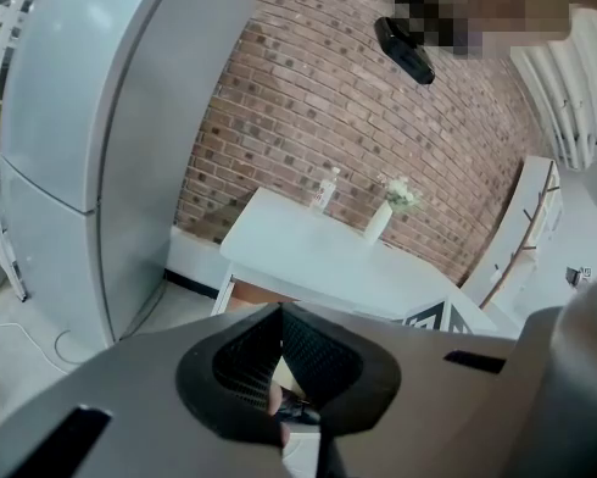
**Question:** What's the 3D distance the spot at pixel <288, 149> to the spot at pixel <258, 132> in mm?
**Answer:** approximately 149 mm

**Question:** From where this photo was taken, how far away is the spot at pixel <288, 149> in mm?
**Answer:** approximately 748 mm

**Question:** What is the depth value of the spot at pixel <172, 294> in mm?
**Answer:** approximately 890 mm

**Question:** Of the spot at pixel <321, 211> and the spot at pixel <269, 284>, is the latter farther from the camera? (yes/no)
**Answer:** no

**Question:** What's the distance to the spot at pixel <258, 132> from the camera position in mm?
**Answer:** approximately 697 mm

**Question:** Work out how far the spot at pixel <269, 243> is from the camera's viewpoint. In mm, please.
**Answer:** approximately 403 mm

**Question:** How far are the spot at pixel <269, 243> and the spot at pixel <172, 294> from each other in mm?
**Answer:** approximately 858 mm

